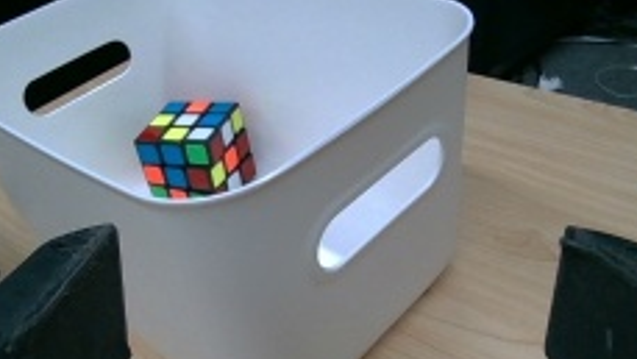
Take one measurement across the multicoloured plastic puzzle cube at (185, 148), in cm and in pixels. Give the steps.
True size ≈ 7.6 cm
Opposite edges: (141, 159), (247, 135)
Size in the image = √((247 − 141)² + (159 − 135)²) = 109 px
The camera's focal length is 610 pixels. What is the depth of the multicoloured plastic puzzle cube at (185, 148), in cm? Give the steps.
Depth = focal length × true size ÷ size in the image = 610 × 7.6 ÷ 109 = 42.5 cm
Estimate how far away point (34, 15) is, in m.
0.375
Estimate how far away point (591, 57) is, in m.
1.779
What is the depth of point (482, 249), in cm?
36.7
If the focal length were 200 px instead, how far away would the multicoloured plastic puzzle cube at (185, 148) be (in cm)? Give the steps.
Depth = focal length × true size ÷ size in the image = 200 × 7.6 ÷ 109 = 13.9 cm
